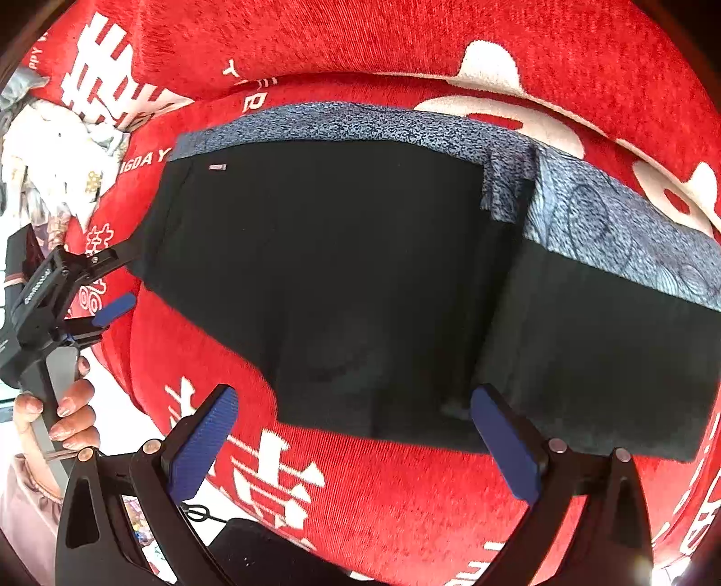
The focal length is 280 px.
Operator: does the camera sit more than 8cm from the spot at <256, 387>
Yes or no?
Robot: Yes.
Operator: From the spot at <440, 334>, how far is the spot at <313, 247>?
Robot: Roughly 9.0cm.
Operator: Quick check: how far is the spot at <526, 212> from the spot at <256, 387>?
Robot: Roughly 21.1cm.
